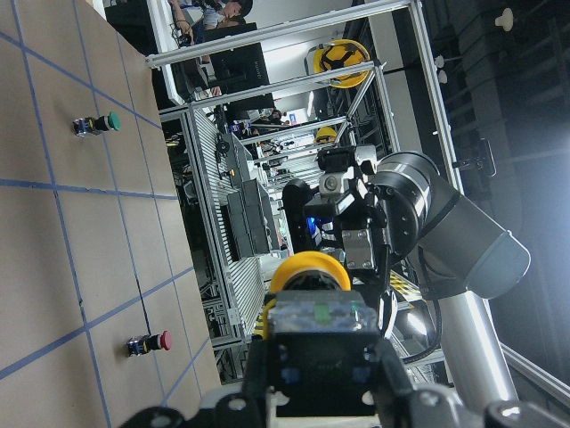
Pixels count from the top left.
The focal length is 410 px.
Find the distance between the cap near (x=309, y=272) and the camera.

18.4 cm

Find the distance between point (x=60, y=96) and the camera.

77.2 cm

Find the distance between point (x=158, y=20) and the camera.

209.8 cm

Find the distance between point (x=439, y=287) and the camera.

53.4 cm

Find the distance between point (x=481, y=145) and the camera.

131.1 cm

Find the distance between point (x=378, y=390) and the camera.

13.5 cm

